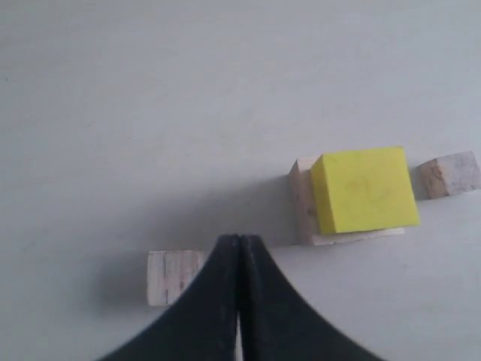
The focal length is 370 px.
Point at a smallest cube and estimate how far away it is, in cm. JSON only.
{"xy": [453, 174], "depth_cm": 36.9}
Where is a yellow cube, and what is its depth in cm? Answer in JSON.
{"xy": [363, 191], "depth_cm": 26.9}
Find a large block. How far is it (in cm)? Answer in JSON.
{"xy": [299, 174], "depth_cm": 33.5}
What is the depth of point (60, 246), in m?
0.41
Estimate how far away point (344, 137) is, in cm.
42.2
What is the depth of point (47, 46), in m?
0.46
